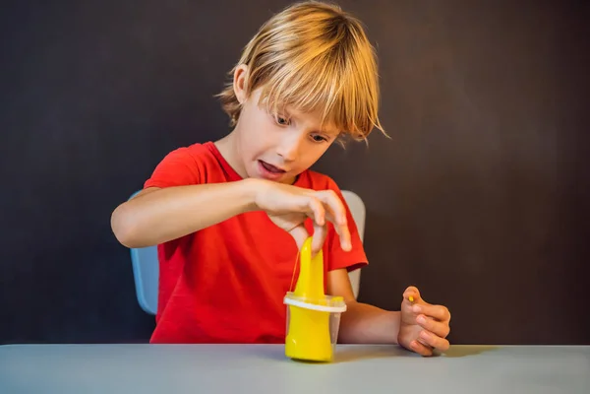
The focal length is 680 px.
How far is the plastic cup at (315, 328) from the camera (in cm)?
81.2
